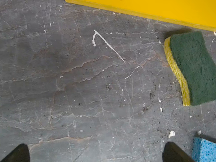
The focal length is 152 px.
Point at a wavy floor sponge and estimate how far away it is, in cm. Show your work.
Position in the image: (195, 68)
Edge pixels: (174, 75), (213, 60)
Size in pixels = sqrt((213 - 174)^2 + (75 - 60)^2) = 42 px
Physical size ≈ 6.7 cm
Depth = focal length * physical size / size in pixels = 152 * 6.7 / 42 = 24.2 cm
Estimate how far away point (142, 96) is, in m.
0.242
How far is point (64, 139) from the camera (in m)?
0.207
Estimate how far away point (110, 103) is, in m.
0.229
